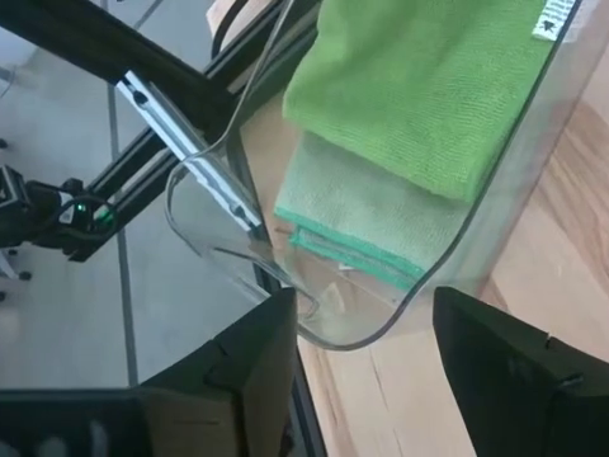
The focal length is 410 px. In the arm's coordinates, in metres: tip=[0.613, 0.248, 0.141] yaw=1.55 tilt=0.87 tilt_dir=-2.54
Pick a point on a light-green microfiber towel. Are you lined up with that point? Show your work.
Light-green microfiber towel: pixel (419, 70)
Going straight down, the gripper lands at: (497, 332)
Offset right in the picture ≈ -0.015 m
Offset up in the picture ≈ 0.148 m
Picture right, in the arm's axes = (cos(yaw), sin(yaw)) = (cos(1.55), sin(1.55)) = (0.021, 1.000)
Picture up, in the arm's axes = (-sin(yaw), cos(yaw)) = (-1.000, 0.021)
Move = offset right × picture right + offset up × picture up = -0.015 × (0.021, 1.000) + 0.148 × (-1.000, 0.021) = (-0.148, -0.012) m
New position = tip + move = (0.613, 0.248) + (-0.148, -0.012) = (0.465, 0.236) m
Distance to move = √((-0.148)² + (-0.012)²) = 0.148 m
Lined up (within 0.02 m)? 0.148 ≥ 0.02, so no
